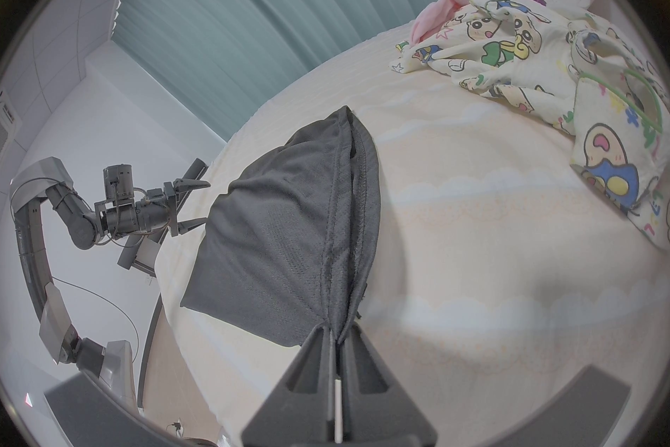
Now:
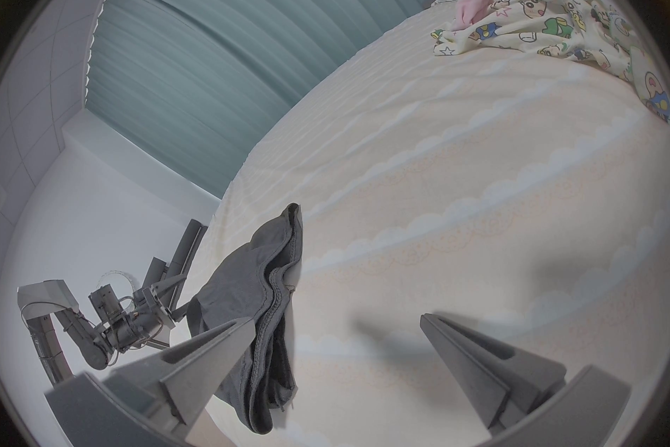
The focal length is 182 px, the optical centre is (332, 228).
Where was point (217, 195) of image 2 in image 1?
[225, 139]
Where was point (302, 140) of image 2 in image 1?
[280, 122]
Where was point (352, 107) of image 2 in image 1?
[314, 105]
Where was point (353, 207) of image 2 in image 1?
hidden
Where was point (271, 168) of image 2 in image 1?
[256, 138]
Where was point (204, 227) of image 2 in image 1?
[208, 169]
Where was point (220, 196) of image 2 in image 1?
[228, 141]
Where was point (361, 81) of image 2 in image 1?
[342, 76]
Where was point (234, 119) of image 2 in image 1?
[253, 71]
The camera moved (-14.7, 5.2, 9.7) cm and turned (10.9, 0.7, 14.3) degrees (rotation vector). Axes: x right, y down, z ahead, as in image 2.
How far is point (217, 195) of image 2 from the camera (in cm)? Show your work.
Same point in image 1: (225, 139)
Lens distortion: too large to triangulate
Depth by eye ≈ 223.3 cm
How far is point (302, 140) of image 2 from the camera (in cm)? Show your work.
Same point in image 1: (280, 122)
Lens distortion: too large to triangulate
Depth by eye ≈ 42.9 cm
